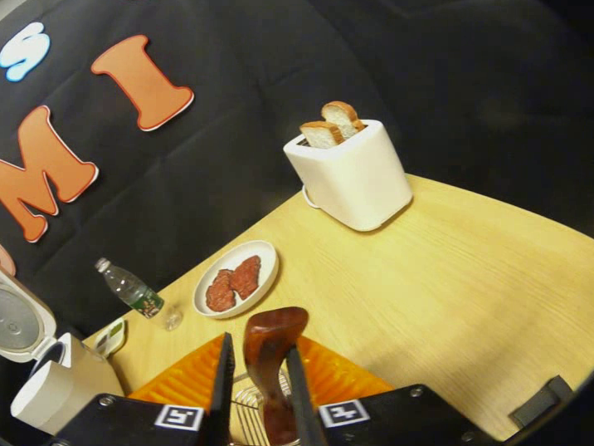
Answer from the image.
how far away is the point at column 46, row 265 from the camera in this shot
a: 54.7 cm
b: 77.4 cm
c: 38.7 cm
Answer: a
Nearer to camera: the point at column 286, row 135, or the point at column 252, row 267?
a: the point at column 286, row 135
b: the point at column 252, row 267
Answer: b
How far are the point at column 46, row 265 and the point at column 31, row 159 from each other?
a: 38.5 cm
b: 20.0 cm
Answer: a
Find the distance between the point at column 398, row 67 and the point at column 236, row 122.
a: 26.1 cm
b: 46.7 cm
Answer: b
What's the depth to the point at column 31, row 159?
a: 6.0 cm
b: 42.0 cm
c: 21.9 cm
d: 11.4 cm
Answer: b
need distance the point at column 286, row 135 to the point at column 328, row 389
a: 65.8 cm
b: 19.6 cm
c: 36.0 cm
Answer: a
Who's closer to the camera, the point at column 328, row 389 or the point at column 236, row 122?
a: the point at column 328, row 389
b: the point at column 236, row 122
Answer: a
